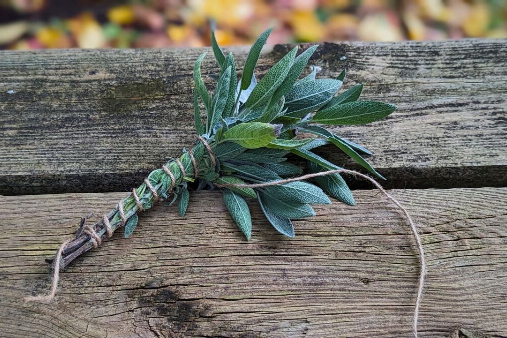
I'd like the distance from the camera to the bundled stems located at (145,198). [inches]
15.6 in
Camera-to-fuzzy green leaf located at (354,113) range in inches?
15.4 in
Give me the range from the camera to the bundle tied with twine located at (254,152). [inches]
15.7 in
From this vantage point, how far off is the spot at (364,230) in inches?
16.3 in
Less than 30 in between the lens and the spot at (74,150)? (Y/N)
Y
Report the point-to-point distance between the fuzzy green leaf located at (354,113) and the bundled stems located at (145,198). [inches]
6.6 in
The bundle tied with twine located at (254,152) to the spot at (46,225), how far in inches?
6.6 in
